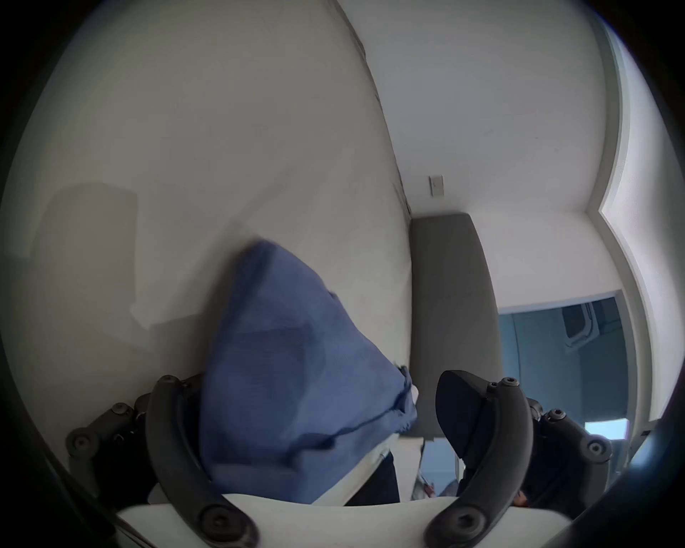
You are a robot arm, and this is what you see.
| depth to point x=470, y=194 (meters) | 1.27 |
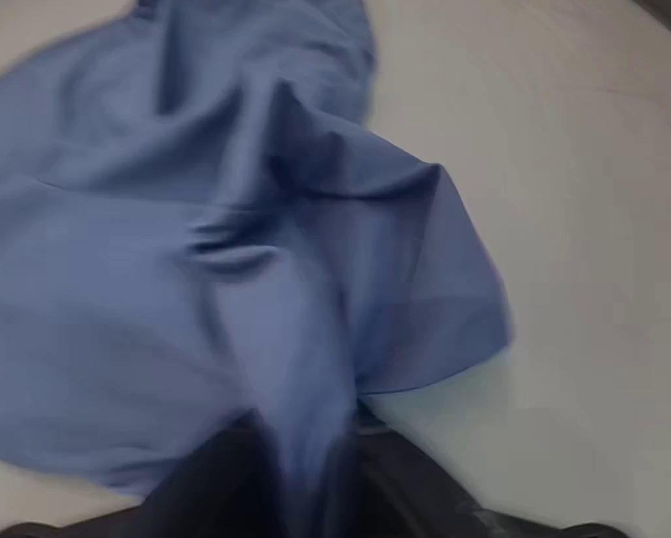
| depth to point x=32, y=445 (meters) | 0.11 |
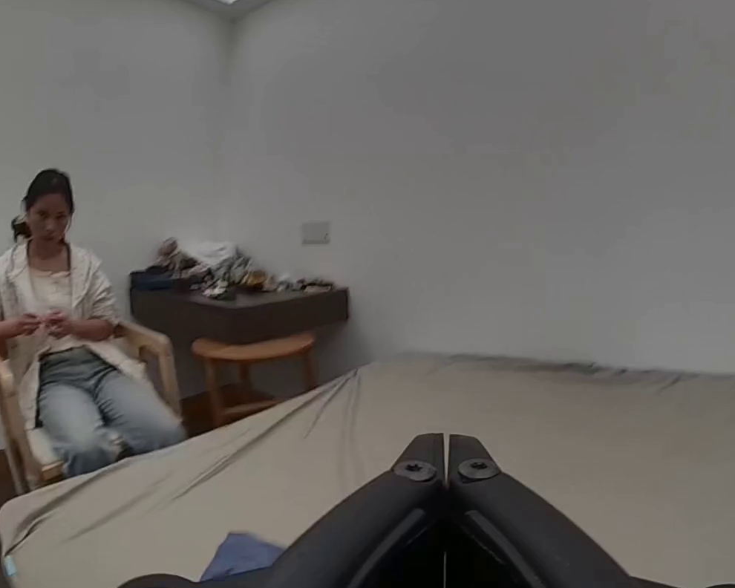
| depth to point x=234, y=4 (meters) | 2.06 |
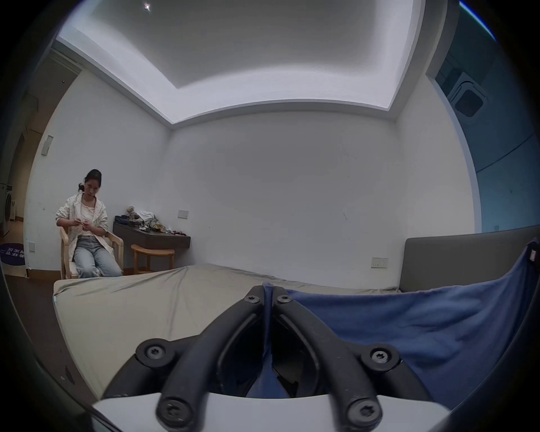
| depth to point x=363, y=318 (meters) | 0.13 |
